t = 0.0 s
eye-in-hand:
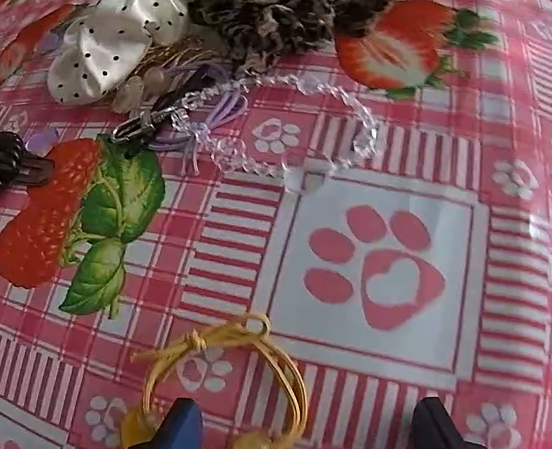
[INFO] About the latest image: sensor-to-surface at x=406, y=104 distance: 165 millimeters.
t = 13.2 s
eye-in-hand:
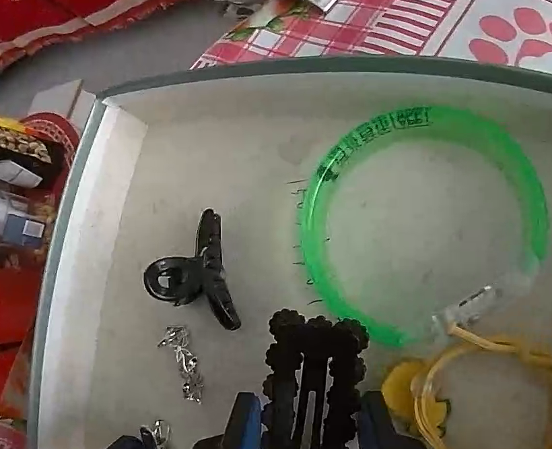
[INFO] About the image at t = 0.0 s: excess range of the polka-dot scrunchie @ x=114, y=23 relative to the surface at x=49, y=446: 43 millimeters.
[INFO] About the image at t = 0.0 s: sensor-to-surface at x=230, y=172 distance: 160 millimeters.
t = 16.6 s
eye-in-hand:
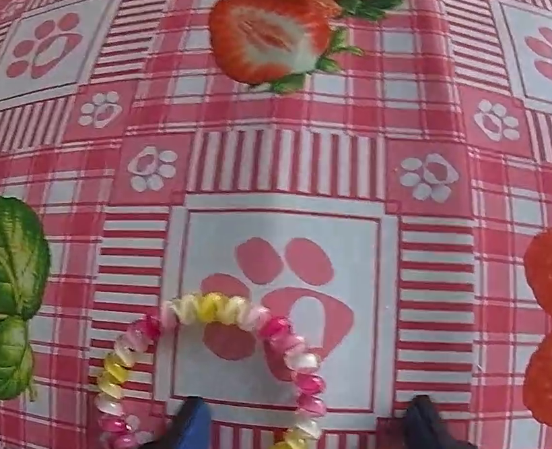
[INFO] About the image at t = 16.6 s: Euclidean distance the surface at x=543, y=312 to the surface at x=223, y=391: 111 millimeters.
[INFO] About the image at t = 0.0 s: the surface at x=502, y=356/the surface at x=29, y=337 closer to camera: The surface at x=502, y=356.
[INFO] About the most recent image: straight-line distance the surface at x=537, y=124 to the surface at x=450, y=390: 110 millimeters.
